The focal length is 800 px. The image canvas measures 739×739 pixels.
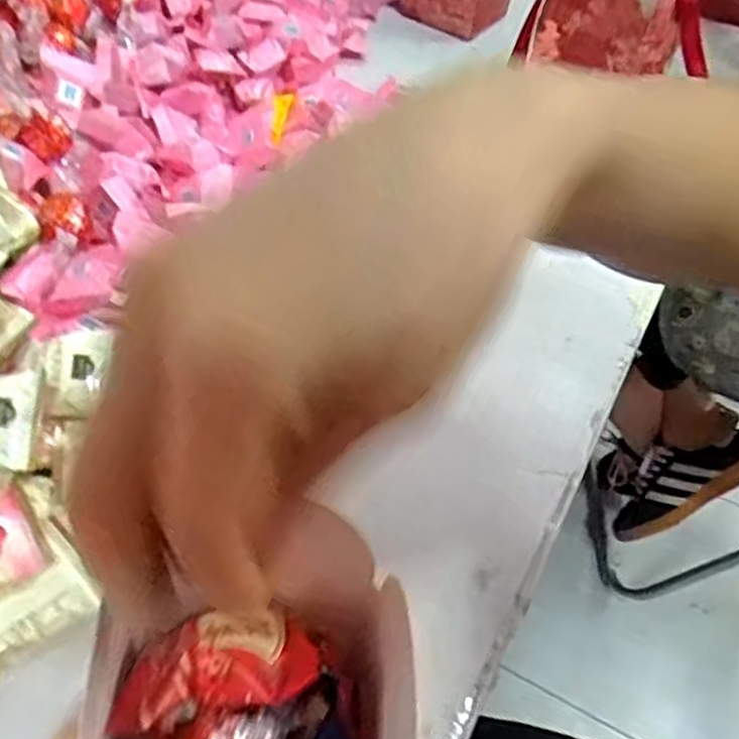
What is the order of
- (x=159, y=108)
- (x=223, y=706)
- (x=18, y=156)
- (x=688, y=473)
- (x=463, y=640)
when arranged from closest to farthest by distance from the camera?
(x=223, y=706), (x=463, y=640), (x=18, y=156), (x=159, y=108), (x=688, y=473)

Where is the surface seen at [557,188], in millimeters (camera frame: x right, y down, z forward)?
(43, -42, 186)

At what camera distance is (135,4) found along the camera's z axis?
0.522m

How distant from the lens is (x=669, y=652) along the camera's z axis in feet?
3.716

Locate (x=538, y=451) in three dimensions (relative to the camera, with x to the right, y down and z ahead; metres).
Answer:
(0.088, 0.043, 0.421)

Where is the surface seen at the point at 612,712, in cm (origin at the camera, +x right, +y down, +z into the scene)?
(32.0, 45.2, 107.0)

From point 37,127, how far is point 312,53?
20.5 centimetres

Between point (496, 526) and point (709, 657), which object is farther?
point (709, 657)

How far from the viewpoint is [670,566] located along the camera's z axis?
1225 millimetres

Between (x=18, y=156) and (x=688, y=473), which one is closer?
(x=18, y=156)

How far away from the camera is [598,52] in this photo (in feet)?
1.838

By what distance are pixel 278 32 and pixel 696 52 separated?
0.970 feet

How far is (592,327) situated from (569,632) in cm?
77.4

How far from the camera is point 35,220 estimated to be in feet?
1.331

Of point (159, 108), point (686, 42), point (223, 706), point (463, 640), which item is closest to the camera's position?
point (223, 706)

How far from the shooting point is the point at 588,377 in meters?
0.463

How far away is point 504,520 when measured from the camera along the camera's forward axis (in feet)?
1.274

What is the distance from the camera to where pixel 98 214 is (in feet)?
1.431

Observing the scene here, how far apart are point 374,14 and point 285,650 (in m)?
0.624

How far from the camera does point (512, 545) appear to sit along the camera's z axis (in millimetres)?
381

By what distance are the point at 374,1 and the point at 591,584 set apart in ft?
2.808

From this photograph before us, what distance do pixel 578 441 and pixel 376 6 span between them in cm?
47.9

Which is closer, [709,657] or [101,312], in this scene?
[101,312]
